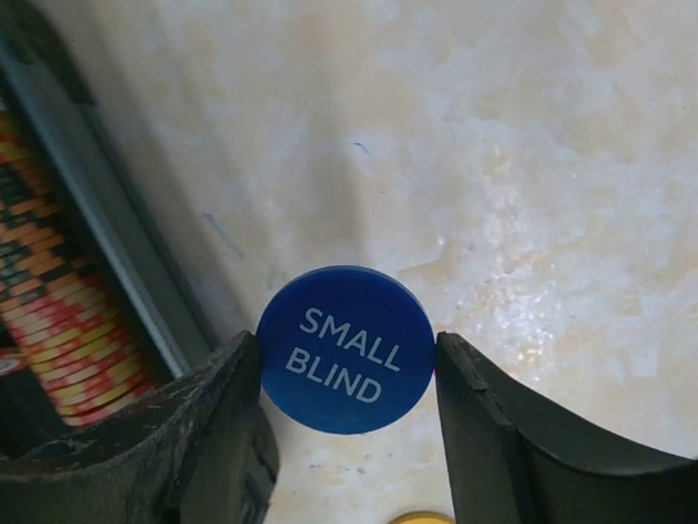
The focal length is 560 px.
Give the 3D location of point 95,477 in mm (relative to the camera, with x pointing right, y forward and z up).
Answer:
(-25, 56, -22)

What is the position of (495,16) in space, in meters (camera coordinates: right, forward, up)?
(0.056, 0.208, 0.093)

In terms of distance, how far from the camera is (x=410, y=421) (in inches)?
9.61

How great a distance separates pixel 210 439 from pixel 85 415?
122 millimetres

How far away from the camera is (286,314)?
0.14 meters

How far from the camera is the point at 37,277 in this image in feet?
0.61

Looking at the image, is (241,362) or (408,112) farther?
(408,112)

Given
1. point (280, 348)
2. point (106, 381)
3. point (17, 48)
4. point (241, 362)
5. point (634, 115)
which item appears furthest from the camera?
point (634, 115)

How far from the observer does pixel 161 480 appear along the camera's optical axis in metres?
0.07

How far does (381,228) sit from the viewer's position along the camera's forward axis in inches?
8.90

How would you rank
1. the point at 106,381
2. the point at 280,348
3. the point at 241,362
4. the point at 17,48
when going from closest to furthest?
the point at 241,362, the point at 280,348, the point at 17,48, the point at 106,381

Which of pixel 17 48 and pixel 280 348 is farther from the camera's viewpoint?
pixel 17 48

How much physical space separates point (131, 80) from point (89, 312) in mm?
91

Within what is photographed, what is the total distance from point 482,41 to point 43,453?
0.20m

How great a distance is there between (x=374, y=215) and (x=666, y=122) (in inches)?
4.76

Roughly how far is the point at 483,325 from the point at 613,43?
122 millimetres

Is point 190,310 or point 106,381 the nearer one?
point 106,381

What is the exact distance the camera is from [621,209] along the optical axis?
8.74 inches

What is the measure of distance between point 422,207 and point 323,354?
0.10 meters

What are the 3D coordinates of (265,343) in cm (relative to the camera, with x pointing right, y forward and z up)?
(-2.2, 14.7, -2.1)

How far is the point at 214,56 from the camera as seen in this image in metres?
0.21

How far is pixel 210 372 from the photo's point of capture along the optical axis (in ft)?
0.36

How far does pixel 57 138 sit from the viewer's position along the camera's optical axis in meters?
0.17
